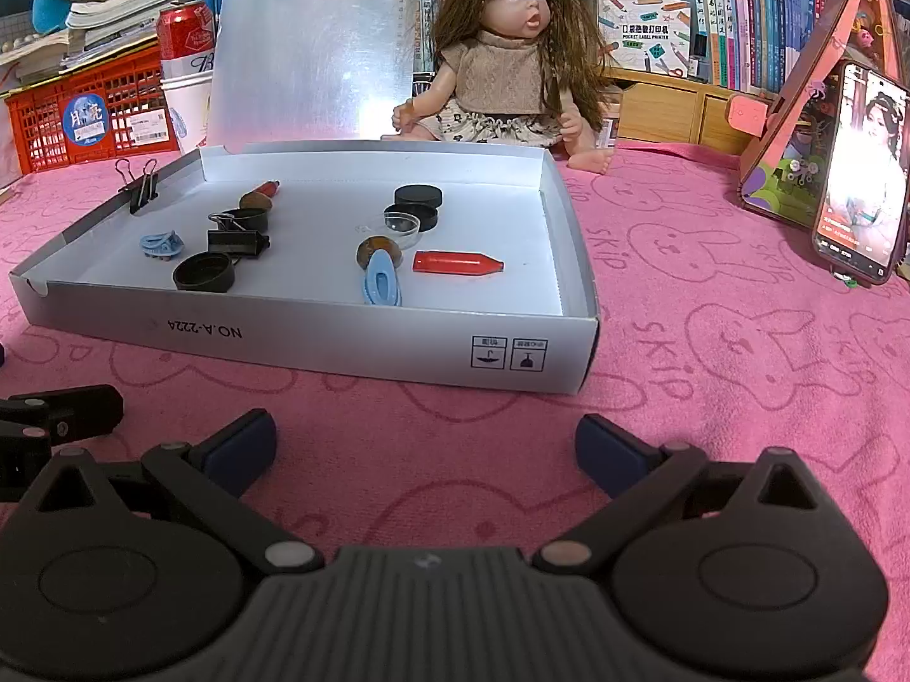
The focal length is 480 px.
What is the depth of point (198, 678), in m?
0.032
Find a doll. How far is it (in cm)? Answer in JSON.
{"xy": [514, 35], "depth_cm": 39.3}
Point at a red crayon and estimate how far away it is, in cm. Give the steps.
Position in the image: (426, 262)
Edges: (413, 261), (503, 265)
Apparent span = √((503 − 413)² + (265 − 261)²) = 90 px
Real span ≈ 4.7 cm
Depth = focal length × real span ÷ apparent span = 480 × 4.7 ÷ 90 = 25.1 cm
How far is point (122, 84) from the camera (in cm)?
48.7
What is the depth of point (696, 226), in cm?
31.6
